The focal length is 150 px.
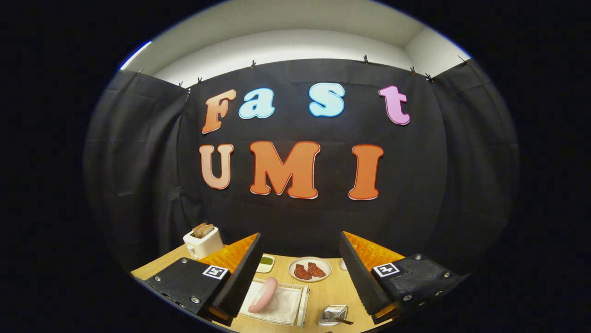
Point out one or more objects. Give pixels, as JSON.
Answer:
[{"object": "dish rack", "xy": [303, 303]}, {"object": "pink plate", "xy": [264, 295]}]

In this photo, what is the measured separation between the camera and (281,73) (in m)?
0.707

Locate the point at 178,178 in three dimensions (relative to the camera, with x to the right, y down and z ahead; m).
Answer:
(-0.885, 0.053, 0.847)

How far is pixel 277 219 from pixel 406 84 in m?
1.172

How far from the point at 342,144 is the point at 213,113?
816 mm

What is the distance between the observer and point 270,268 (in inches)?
21.01

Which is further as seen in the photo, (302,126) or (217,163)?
(217,163)

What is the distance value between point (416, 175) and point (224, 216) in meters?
1.106

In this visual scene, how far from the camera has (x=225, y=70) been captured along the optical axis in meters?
0.831

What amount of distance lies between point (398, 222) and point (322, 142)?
0.618m

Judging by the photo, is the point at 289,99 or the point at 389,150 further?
the point at 289,99

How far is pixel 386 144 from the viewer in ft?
2.064

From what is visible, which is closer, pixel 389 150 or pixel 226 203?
pixel 389 150

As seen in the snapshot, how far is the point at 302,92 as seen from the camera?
68.9cm

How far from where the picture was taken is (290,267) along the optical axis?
553 millimetres

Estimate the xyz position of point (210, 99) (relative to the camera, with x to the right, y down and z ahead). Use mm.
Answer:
(-617, -577, 798)

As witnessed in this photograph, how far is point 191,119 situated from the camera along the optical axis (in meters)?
0.834

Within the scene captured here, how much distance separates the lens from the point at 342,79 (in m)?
0.649
